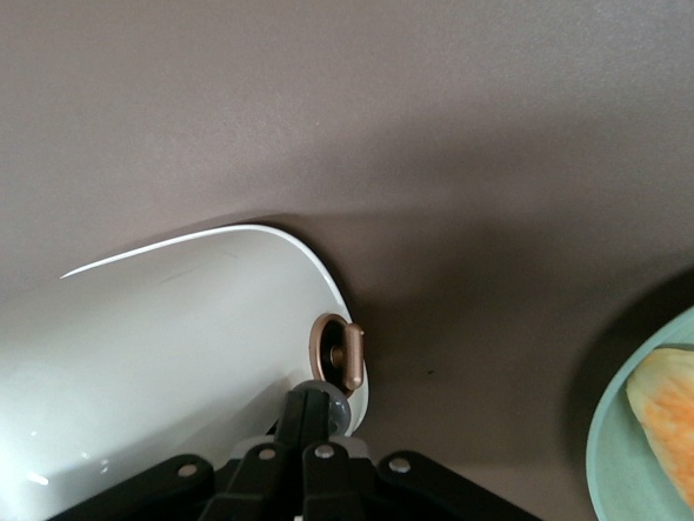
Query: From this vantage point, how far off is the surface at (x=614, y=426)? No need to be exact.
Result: 19 cm
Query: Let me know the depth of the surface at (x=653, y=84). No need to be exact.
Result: 16 cm
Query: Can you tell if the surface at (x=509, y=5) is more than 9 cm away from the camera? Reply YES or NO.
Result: YES
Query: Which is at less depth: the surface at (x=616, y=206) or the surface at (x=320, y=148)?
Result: the surface at (x=616, y=206)
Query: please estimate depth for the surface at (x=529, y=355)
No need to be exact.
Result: 21 cm
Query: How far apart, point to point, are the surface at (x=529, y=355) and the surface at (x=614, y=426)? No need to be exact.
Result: 4 cm
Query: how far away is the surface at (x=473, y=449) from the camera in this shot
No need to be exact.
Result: 24 cm
